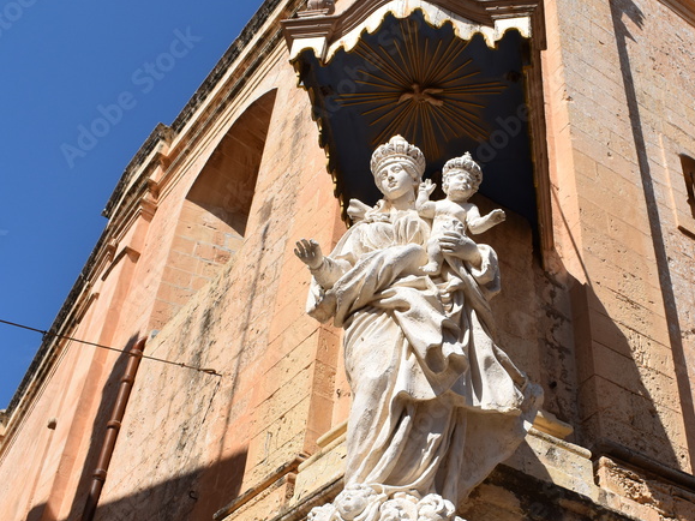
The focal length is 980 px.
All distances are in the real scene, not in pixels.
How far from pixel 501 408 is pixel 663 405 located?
8.30ft

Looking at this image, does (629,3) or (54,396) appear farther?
(54,396)

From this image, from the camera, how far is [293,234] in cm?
861

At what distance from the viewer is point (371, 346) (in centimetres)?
457

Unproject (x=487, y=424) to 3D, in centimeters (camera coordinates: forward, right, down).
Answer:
(460, 67, 78)

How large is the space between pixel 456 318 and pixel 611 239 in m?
3.14

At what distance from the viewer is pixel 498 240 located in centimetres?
675

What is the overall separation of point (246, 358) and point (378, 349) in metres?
4.26

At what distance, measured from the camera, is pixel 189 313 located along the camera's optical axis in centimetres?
1165

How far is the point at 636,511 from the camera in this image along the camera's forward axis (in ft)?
18.3

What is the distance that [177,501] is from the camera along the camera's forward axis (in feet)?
28.5

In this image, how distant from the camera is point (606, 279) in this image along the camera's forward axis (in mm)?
7009

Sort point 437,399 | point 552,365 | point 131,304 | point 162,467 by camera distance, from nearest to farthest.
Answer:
point 437,399 → point 552,365 → point 162,467 → point 131,304

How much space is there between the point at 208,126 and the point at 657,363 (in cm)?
1017

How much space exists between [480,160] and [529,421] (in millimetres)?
2238

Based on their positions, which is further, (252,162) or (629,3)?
(252,162)

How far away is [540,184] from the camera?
22.0ft

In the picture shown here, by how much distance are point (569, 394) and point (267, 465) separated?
2.05 m

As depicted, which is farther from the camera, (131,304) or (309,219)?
(131,304)

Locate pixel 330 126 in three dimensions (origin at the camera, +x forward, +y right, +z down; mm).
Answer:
(6708, -109, -905)

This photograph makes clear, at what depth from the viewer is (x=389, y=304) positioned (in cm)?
469

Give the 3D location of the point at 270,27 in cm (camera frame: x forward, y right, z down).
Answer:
(1440, -109, -336)

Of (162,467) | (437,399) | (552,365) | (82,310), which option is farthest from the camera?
(82,310)
